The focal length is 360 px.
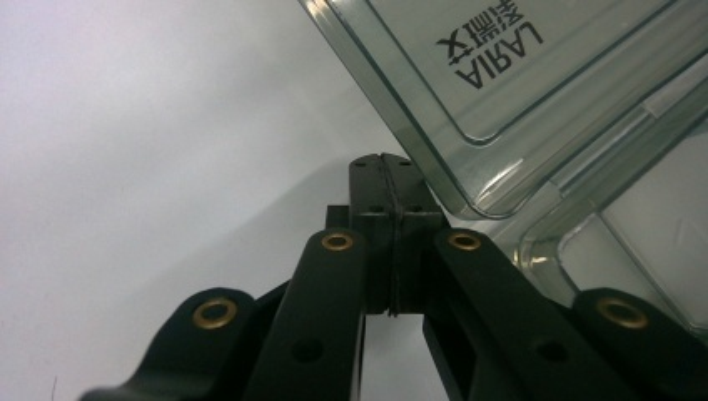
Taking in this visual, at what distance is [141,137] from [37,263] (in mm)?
42

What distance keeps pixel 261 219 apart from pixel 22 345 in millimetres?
65

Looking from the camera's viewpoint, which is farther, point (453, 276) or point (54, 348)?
point (54, 348)

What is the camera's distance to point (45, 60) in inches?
4.15

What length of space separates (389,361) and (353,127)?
0.228ft

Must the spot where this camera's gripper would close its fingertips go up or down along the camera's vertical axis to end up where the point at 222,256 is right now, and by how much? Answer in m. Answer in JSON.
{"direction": "down", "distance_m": 0.020}

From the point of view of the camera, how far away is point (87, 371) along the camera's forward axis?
9.0 centimetres

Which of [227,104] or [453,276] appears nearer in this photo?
[453,276]

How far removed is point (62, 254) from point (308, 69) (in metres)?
0.09

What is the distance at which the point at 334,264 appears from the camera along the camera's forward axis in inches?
2.78

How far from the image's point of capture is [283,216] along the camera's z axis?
0.10m

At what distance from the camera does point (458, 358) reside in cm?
7.3

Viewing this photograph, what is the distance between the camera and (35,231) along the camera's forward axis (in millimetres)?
95

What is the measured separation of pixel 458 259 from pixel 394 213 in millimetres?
20

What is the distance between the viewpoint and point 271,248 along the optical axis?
0.10 m

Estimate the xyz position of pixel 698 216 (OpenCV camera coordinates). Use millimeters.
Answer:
(119, 5, 124)

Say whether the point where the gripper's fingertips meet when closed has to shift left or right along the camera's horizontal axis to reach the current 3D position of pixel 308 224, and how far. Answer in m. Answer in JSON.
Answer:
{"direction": "left", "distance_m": 0.018}

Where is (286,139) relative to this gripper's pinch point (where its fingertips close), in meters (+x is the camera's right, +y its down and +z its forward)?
(-0.025, -0.014, 0.002)

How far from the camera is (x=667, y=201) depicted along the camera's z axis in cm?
12.7

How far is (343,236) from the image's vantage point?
0.264 ft

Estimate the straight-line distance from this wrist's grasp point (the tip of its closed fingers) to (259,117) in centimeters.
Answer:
3.9

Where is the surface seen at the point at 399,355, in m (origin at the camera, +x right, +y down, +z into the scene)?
(0.013, 0.043, 0.100)

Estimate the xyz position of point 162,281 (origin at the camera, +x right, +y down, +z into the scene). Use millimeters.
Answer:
(-51, 22, 97)

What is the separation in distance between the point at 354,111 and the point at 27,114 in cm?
9.3

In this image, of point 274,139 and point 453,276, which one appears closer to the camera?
point 453,276
